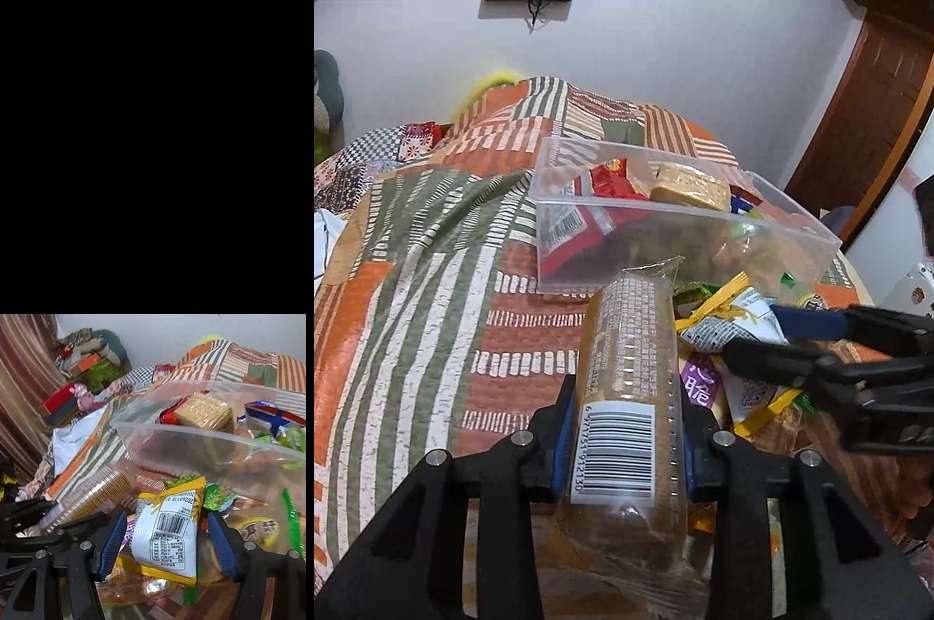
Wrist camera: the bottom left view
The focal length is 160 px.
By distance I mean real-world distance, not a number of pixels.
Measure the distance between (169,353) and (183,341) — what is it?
0.640 feet

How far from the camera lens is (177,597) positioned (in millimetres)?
98

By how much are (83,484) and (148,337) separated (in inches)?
64.41

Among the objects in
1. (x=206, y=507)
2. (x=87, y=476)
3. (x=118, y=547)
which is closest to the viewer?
(x=118, y=547)

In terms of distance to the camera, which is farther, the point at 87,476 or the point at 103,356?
the point at 103,356

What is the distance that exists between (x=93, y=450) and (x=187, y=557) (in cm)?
28.5

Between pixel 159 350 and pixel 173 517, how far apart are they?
165.3 cm

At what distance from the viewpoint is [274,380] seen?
14.11 inches

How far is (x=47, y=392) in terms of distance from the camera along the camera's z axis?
4.350ft

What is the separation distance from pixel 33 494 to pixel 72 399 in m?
0.670

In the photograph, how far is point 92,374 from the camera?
1256 millimetres

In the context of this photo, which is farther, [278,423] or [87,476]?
[87,476]

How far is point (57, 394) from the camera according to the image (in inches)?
34.64

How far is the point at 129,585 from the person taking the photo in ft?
0.327

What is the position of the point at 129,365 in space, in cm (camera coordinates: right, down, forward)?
(-27.6, -111.3, 151.7)

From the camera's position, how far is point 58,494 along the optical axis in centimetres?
27.1

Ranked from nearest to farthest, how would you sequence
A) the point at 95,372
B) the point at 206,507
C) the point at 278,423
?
the point at 206,507
the point at 278,423
the point at 95,372

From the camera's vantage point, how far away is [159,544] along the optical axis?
0.097 meters

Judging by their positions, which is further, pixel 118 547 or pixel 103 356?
pixel 103 356

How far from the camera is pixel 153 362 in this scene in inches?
55.52

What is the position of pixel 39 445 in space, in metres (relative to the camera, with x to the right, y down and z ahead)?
(-1.200, -0.235, 1.398)

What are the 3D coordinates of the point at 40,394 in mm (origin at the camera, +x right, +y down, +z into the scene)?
(-1192, -761, 1273)

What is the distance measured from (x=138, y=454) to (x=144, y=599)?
0.546 ft
